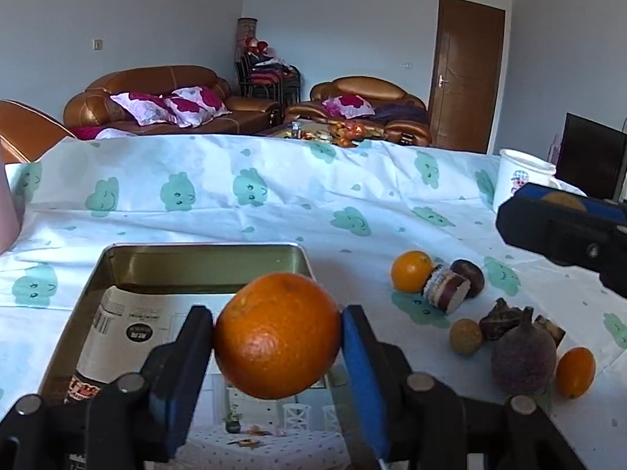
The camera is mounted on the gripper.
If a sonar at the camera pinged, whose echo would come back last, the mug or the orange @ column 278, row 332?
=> the mug
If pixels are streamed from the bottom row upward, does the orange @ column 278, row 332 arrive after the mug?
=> no
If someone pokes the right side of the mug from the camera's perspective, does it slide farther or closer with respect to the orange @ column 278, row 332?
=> closer
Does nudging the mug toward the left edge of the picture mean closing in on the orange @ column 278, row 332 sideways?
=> yes
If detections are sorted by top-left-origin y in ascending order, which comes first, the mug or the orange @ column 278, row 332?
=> the mug
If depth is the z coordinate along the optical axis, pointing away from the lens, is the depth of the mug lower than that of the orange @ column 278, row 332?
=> no
